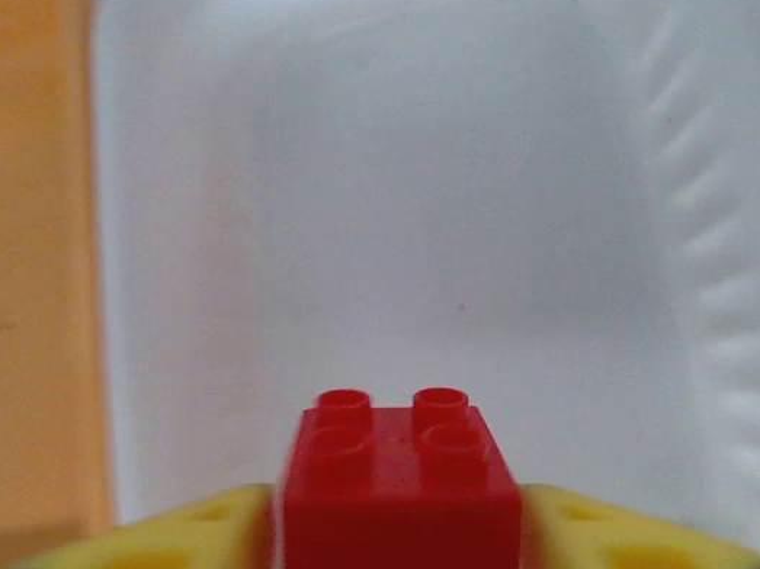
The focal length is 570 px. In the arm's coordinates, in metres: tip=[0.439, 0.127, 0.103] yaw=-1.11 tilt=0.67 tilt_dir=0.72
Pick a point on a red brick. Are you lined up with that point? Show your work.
Red brick: pixel (401, 502)
Where the gripper would land if it went straight down: (396, 513)
Error right in the image: about 0.004 m
Error up in the image: about 0.005 m
Image right, in the arm's axes = (cos(yaw), sin(yaw)) = (cos(-1.11), sin(-1.11)) = (0.445, -0.896)
Image up, in the arm's axes = (-sin(yaw), cos(yaw)) = (0.896, 0.445)
Move = error right * image right + error up * image up = 0.004 * (0.445, -0.896) + 0.005 * (0.896, 0.445) = (0.006, -0.001) m
New position = tip + move = (0.439, 0.127) + (0.006, -0.001) = (0.445, 0.126) m
Length of the move = sqrt(0.006^2 + (-0.001)^2) = 0.006 m
Lined up (within 0.02 m)? 0.006 < 0.02, so yes
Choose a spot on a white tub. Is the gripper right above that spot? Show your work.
White tub: pixel (510, 192)
Where the gripper would land if it went straight down: (396, 513)
Error right in the image: about 0.022 m
Error up in the image: about 0.087 m
Image right, in the arm's axes = (cos(yaw), sin(yaw)) = (cos(-1.11), sin(-1.11)) = (0.445, -0.896)
Image up, in the arm's axes = (-sin(yaw), cos(yaw)) = (0.896, 0.445)
Move = error right * image right + error up * image up = 0.022 * (0.445, -0.896) + 0.087 * (0.896, 0.445) = (0.088, 0.019) m
New position = tip + move = (0.439, 0.127) + (0.088, 0.019) = (0.527, 0.146) m
Length of the move = sqrt(0.088^2 + 0.019^2) = 0.090 m
Lined up (within 0.02 m)? 0.090 >= 0.02, so no
